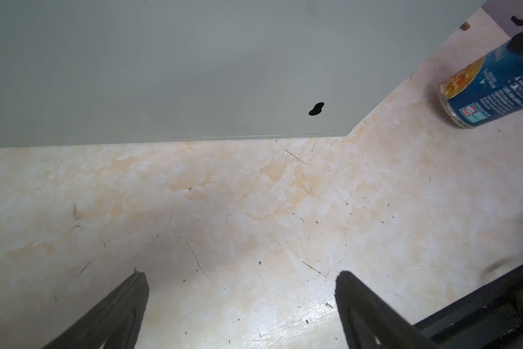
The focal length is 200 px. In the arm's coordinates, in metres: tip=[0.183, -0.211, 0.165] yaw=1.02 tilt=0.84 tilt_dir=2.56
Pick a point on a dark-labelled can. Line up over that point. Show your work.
Dark-labelled can: at (474, 109)
Where the gripper would land: (231, 267)
Error right in the image ≈ 0.342 m
Error up in the image ≈ 0.190 m
Image right, in the arm's axes = (cos(yaw), sin(yaw)) = (cos(1.02), sin(1.02)) = (0.523, 0.852)
Image up, in the arm's axes = (-sin(yaw), cos(yaw)) = (-0.852, 0.523)
Move = error right × image right + error up × image up = 0.342 × (0.523, 0.852) + 0.190 × (-0.852, 0.523) = (0.017, 0.391) m
Goal = tip + move = (0.183, -0.211) + (0.017, 0.391) = (0.200, 0.180) m
Distance to move = √(0.017² + 0.391²) = 0.391 m
Lined up before the move (within 0.02 m)? 0.391 ≥ 0.02, so no
